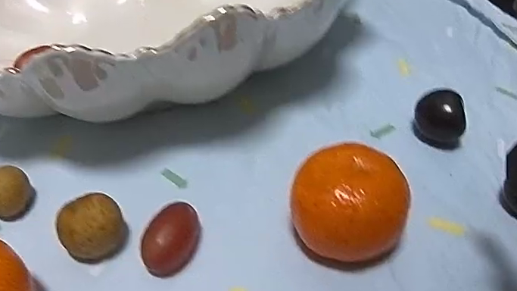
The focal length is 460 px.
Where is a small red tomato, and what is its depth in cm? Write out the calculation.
Position in the image: (172, 236)
Endpoints: (149, 271), (192, 207)
Apparent span = √((192 − 149)² + (271 − 207)²) = 77 px
Physical span ≈ 3.0 cm
Depth = focal length × physical span / apparent span = 460 × 3.0 / 77 = 17.9 cm
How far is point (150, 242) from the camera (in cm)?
16.8
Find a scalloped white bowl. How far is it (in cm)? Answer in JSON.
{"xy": [172, 55], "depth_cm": 17.1}
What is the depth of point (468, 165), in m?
0.199
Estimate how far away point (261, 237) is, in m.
0.182
